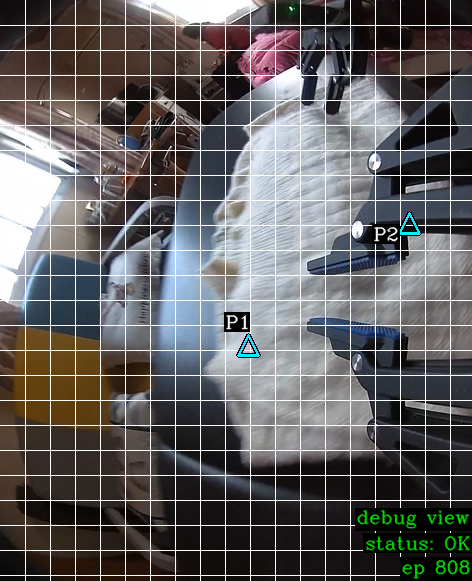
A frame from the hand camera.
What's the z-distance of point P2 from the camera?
5.0 cm.

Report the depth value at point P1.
18.6 cm.

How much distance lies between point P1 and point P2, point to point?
15.6 cm.

